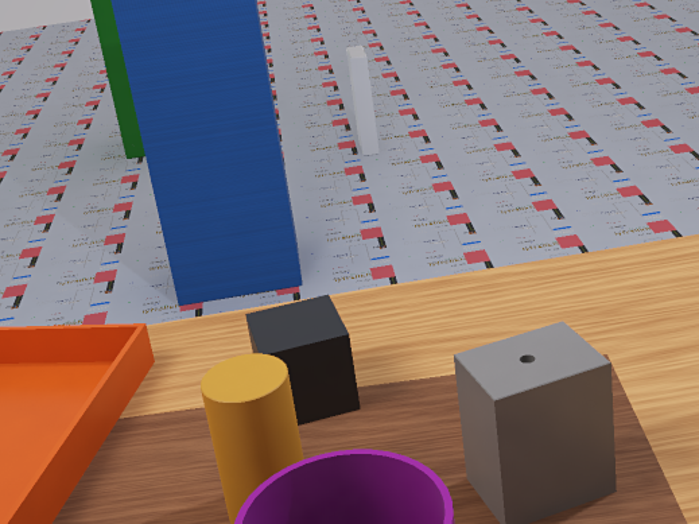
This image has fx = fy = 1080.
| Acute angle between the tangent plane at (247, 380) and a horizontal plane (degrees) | 0 |
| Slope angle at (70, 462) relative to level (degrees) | 90 |
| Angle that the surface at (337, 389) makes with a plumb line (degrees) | 0 |
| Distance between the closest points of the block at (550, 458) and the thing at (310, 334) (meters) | 0.092 |
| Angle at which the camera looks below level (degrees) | 26 |
